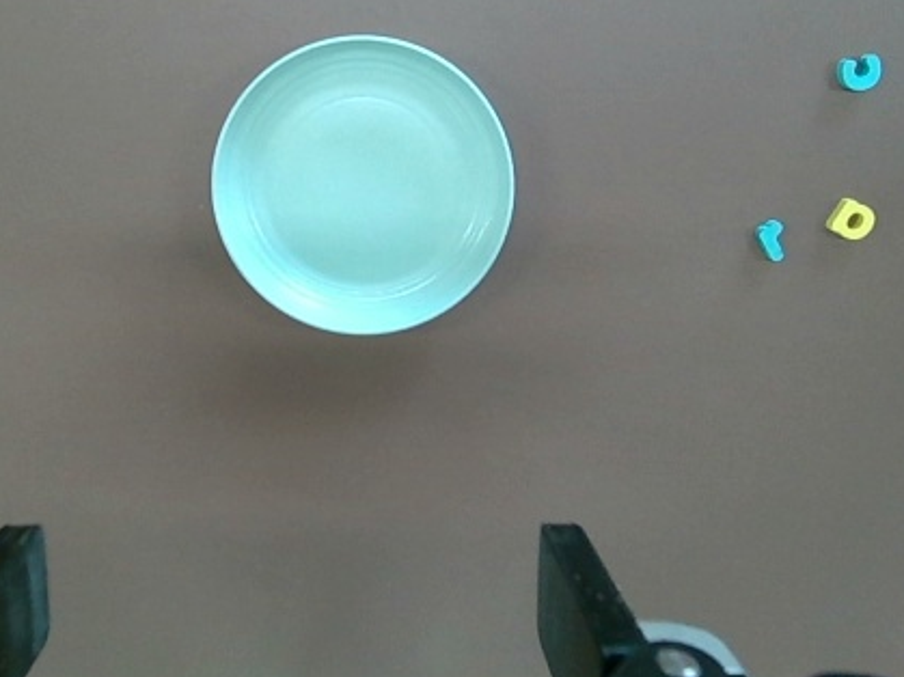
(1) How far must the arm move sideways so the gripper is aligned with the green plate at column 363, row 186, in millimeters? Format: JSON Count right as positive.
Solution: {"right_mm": 20}
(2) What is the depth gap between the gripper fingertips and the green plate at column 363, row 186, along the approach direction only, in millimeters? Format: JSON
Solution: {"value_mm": 408}
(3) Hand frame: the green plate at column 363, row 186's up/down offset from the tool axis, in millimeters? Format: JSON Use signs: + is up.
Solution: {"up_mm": 54}
